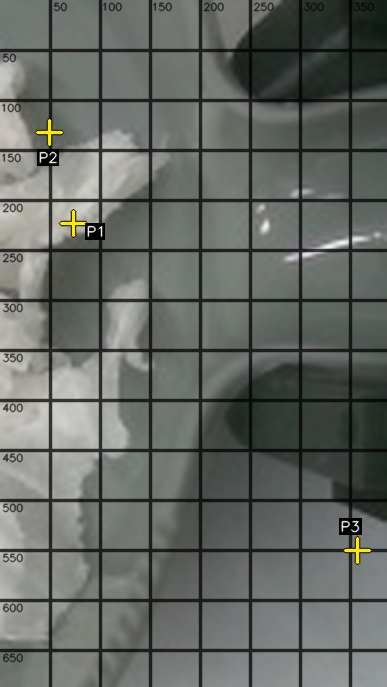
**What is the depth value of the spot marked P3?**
roughly 0.130 m

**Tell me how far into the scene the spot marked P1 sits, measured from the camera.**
roughly 0.119 m

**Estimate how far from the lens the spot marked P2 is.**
roughly 0.139 m

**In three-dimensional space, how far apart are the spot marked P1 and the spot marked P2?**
roughly 0.028 m

